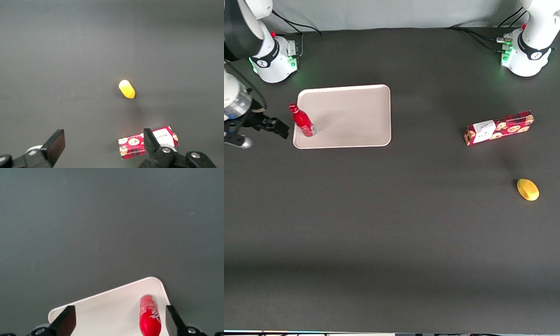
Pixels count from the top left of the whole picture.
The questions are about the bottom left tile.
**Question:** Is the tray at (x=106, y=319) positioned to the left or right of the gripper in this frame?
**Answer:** Left

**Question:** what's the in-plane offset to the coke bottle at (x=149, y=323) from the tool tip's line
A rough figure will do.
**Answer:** 5cm right, 9cm down

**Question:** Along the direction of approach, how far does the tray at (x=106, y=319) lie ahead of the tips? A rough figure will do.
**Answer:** About 28cm

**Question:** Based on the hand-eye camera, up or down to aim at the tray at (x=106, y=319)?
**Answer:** Down

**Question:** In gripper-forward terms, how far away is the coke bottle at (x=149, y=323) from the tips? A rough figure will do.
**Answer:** About 11cm

